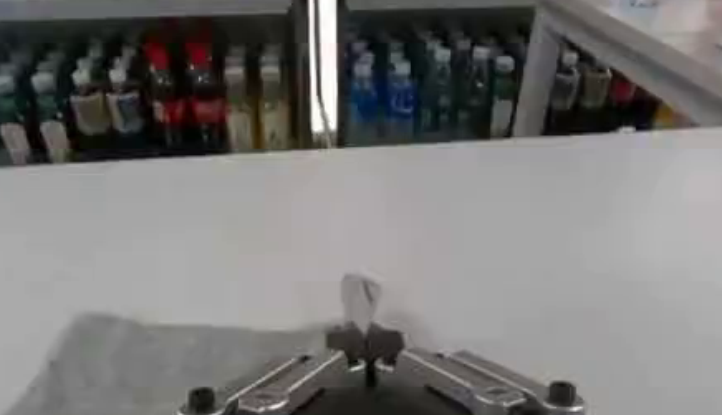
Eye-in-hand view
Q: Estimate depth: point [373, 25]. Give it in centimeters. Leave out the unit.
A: 123.8
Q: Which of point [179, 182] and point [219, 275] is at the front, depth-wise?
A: point [219, 275]
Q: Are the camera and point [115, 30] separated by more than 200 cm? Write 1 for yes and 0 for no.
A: 0
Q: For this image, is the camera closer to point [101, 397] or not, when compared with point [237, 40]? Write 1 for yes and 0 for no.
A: 1
